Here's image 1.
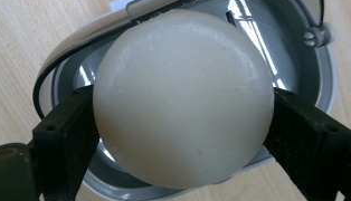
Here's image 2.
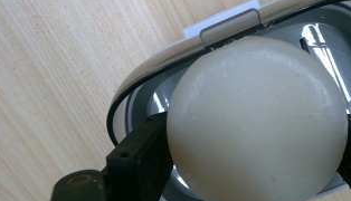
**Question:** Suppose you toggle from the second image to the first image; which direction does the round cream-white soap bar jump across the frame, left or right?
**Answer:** Left

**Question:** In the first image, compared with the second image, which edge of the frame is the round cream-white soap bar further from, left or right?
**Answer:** Right

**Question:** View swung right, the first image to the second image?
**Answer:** No

